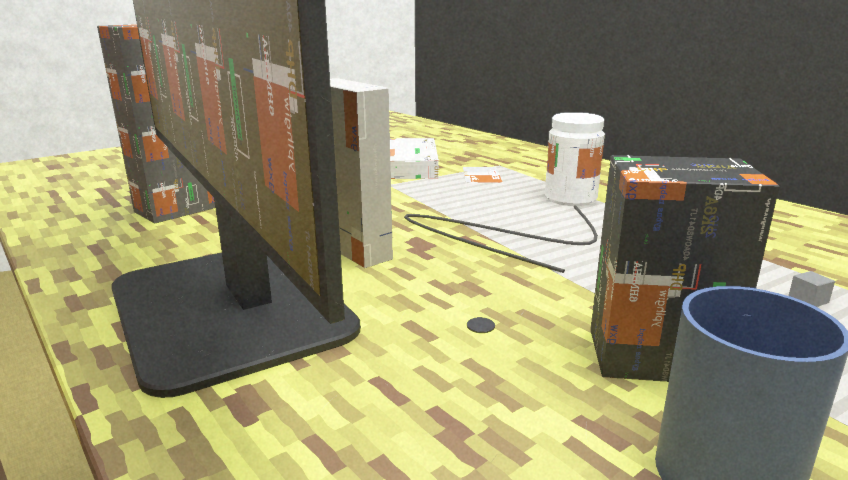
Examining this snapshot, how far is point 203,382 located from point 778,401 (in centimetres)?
34.9

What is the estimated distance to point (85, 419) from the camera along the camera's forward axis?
39.0 centimetres

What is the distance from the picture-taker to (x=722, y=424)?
295mm

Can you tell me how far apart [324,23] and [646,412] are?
315 millimetres

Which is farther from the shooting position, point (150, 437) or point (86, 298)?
point (86, 298)

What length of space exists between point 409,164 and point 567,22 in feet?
1.531

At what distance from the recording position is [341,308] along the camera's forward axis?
0.287 metres

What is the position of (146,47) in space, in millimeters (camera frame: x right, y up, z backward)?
(-283, 196, -608)

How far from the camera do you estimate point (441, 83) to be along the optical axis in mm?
1428

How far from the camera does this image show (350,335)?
471 millimetres

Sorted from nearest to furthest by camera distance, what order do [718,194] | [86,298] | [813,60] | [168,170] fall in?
[718,194]
[86,298]
[168,170]
[813,60]

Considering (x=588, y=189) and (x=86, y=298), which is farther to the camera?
(x=588, y=189)

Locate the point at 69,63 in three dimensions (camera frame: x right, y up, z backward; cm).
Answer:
(-153.4, 76.4, -258.3)

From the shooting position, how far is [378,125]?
0.563 metres

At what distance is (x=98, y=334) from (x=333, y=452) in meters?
0.252

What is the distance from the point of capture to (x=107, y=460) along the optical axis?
355 mm

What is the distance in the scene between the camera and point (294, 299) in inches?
20.56
